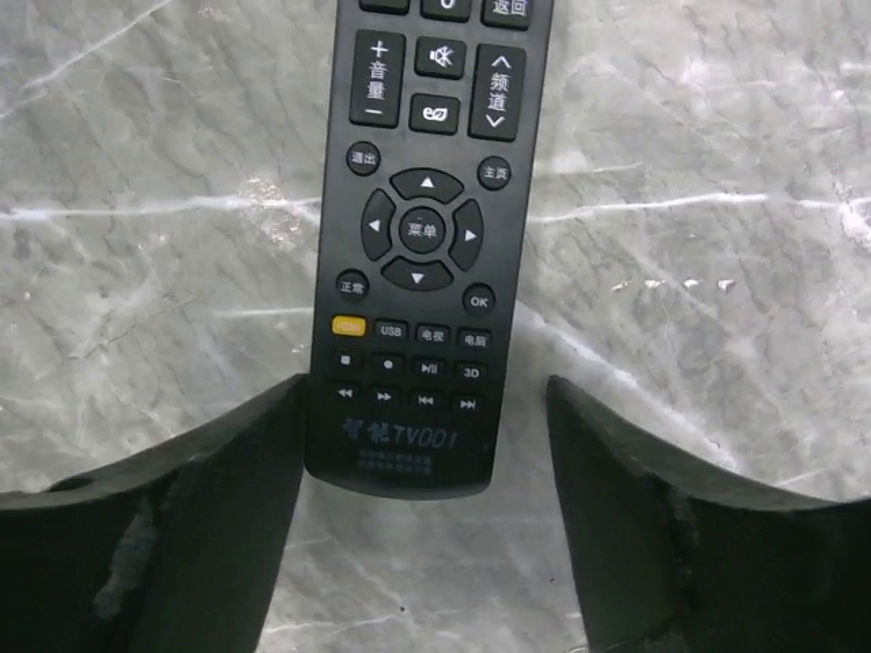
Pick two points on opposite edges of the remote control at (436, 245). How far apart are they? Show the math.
Physical size ≈ 4.6 cm
Edge pixels: (320, 234), (520, 253)
Size in pixels = sqrt((520 - 320)^2 + (253 - 234)^2) = 201 px
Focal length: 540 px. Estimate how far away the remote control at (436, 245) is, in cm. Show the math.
Distance from the camera = focal length * physical size / size in pixels = 540 * 4.6 / 201 = 12.4 cm
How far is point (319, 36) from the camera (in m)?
0.13
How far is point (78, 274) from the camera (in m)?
0.15
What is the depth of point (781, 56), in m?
0.13
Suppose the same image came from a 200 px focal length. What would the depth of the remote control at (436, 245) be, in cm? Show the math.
Distance from the camera = focal length * physical size / size in pixels = 200 * 4.6 / 201 = 4.6 cm
